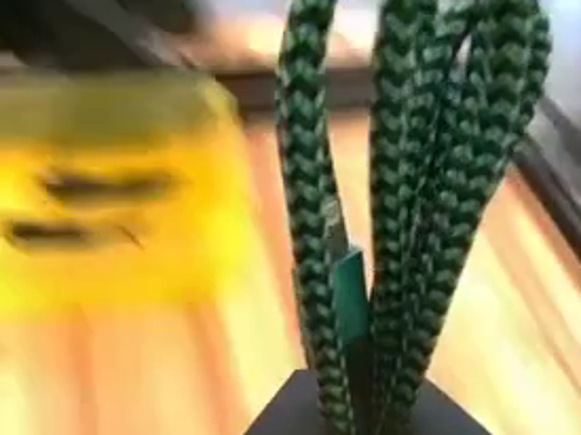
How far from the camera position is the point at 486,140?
74 millimetres

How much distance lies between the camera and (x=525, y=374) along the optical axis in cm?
46.7

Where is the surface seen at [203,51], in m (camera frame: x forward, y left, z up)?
(0.716, 0.089, 0.167)

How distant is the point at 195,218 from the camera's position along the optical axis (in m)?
0.54

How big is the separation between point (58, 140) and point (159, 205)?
0.11 metres

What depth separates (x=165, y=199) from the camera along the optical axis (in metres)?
0.55

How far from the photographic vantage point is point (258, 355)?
1.491ft

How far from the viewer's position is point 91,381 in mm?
425

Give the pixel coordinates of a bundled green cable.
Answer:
(394, 150)

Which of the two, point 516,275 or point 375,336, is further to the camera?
point 516,275

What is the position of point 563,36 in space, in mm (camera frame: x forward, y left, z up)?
(2675, -1029, 676)

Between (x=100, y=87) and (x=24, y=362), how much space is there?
0.24 meters

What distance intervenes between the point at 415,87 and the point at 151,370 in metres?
0.39

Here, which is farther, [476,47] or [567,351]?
[567,351]

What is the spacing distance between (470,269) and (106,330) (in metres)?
0.28

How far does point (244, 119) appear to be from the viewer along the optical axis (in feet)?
2.12

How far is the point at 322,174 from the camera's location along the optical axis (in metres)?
0.07

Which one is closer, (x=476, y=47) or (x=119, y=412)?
(x=476, y=47)
